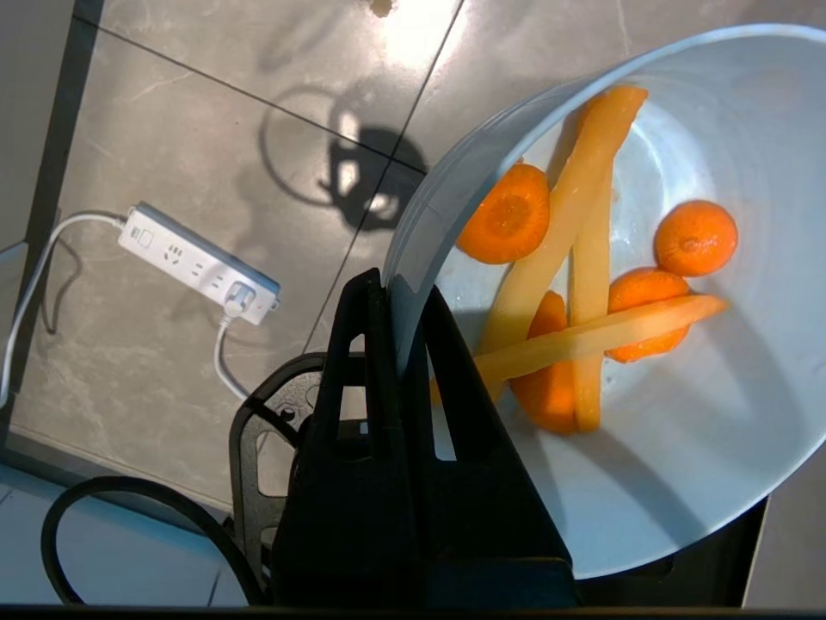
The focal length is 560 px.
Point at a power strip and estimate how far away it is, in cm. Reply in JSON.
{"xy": [155, 238], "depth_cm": 70.9}
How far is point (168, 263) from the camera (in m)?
0.719
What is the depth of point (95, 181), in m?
0.716
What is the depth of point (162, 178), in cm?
70.9
